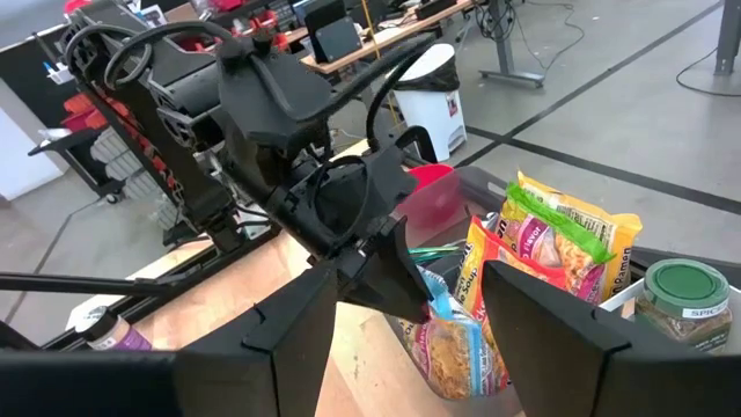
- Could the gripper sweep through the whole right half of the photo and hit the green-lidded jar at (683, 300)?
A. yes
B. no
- A
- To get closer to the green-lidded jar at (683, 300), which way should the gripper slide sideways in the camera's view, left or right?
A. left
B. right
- B
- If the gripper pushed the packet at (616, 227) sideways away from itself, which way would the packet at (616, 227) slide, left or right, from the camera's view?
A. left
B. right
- B
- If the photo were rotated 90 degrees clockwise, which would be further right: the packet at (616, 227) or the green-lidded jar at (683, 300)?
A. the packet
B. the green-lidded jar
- A
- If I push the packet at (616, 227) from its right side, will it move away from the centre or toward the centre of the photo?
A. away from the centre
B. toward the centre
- B
